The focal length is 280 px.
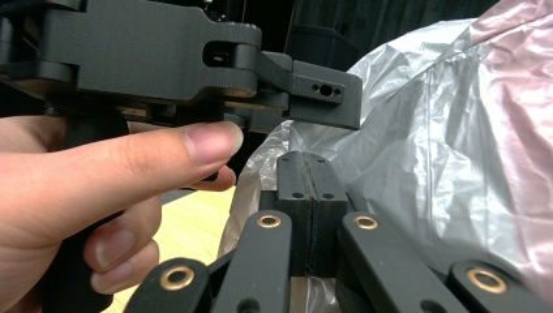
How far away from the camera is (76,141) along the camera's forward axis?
0.352 feet

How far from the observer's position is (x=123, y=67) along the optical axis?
0.082m

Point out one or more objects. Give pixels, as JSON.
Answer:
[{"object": "bag", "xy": [419, 131]}]

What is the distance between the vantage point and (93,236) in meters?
0.108

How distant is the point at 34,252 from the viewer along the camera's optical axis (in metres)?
0.078

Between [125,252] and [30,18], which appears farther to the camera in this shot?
[125,252]

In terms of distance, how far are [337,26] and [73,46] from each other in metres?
2.269

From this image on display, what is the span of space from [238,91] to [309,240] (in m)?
0.050

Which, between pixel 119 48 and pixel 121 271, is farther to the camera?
pixel 121 271

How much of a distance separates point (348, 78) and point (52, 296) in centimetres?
13.9

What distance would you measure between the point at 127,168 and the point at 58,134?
5.2 centimetres

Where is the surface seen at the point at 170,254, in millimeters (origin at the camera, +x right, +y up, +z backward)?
(-164, -153, -439)

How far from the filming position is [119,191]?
8.1cm

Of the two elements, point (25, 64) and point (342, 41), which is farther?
point (342, 41)

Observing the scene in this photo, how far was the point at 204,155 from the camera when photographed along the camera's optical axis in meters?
0.092

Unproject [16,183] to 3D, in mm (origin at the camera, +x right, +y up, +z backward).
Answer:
(-66, -7, -72)

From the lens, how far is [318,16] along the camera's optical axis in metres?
2.145

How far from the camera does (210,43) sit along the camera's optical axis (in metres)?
0.084
